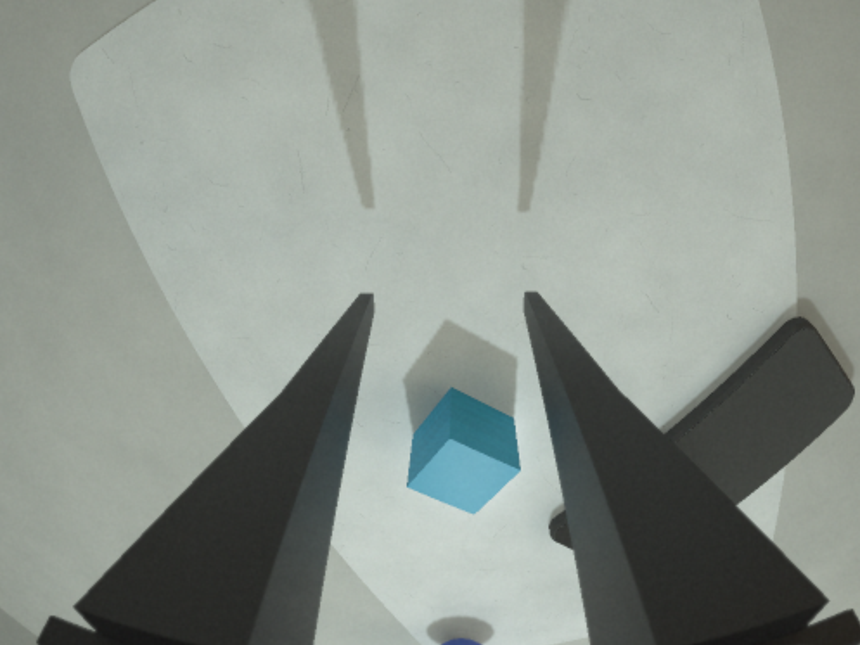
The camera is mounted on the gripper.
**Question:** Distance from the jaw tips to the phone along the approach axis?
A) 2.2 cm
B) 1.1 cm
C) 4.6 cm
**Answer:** B) 1.1 cm

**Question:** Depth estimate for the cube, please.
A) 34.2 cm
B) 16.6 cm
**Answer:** B) 16.6 cm

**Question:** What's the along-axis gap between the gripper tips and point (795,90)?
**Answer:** 2.1 cm

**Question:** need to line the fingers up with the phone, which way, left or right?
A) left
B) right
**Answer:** B) right

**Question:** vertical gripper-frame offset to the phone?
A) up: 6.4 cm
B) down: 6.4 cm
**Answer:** B) down: 6.4 cm

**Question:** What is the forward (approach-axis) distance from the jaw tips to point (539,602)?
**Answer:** 2.0 cm

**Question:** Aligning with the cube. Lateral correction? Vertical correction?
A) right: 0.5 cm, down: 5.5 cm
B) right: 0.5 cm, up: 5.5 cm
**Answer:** A) right: 0.5 cm, down: 5.5 cm

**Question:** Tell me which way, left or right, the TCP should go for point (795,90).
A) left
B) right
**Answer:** B) right

